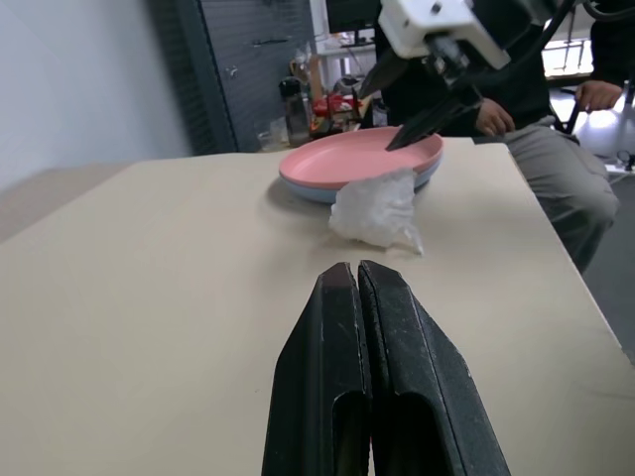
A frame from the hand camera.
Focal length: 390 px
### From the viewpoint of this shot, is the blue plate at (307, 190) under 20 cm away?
No.

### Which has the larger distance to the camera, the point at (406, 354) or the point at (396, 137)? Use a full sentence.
Of the point at (406, 354) and the point at (396, 137), the one with the larger depth is the point at (396, 137).

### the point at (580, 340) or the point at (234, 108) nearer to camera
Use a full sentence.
Of the two, the point at (580, 340) and the point at (234, 108), the one nearest the camera is the point at (580, 340).

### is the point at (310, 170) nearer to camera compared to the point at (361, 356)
No.

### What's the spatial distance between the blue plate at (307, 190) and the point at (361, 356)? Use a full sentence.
Going straight from the blue plate at (307, 190) to the point at (361, 356) covers 36.1 cm.

